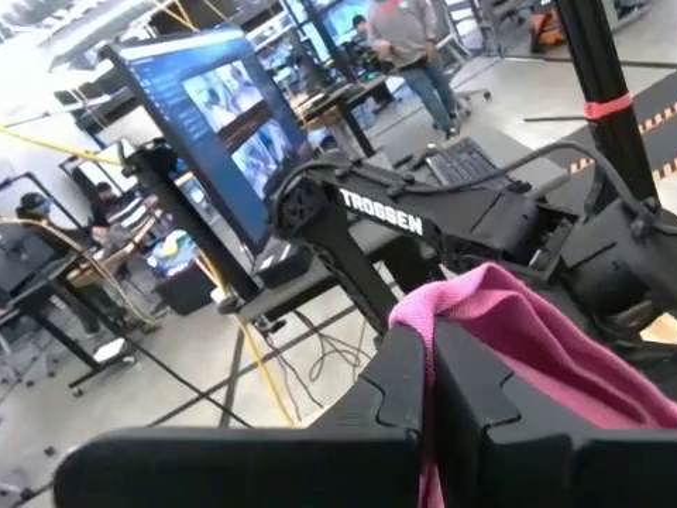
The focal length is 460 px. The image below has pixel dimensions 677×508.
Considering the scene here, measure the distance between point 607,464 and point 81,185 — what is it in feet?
17.15

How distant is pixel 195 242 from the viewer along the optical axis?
1.01 metres

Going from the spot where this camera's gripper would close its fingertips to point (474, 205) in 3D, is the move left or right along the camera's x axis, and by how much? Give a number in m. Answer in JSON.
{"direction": "right", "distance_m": 0.092}

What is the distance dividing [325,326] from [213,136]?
189.6 cm

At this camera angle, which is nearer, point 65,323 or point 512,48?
point 65,323

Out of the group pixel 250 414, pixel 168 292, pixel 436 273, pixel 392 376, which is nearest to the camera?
pixel 392 376

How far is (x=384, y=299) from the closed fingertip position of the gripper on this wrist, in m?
0.46

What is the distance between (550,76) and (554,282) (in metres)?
4.21

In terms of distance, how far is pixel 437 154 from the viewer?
131.6 centimetres

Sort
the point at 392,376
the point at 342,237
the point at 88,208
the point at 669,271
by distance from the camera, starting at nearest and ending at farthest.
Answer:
the point at 392,376, the point at 669,271, the point at 342,237, the point at 88,208

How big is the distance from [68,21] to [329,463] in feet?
16.59

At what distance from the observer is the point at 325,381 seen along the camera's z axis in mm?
2293

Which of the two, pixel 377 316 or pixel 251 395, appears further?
pixel 251 395

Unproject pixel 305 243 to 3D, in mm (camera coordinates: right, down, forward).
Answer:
(-36, -12, 525)

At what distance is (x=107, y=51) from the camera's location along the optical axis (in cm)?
75.5

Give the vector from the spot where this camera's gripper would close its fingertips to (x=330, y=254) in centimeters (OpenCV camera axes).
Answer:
(-2.9, -1.9, 42.6)

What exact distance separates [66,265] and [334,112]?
7.921 ft

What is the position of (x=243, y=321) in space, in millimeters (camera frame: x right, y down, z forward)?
(-210, 150, 1047)

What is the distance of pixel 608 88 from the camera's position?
0.47 m

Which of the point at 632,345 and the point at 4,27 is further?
the point at 4,27

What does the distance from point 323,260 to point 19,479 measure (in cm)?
382.5

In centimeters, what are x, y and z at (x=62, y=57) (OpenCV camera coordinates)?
(-235.5, -169.2, 417.3)

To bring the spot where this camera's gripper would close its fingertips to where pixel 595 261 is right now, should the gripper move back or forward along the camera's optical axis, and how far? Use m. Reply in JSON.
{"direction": "forward", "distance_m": 0.185}

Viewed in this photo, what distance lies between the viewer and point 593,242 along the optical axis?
295mm

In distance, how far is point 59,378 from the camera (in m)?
4.29

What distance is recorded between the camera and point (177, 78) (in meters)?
0.88

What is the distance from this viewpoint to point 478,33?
5269 mm
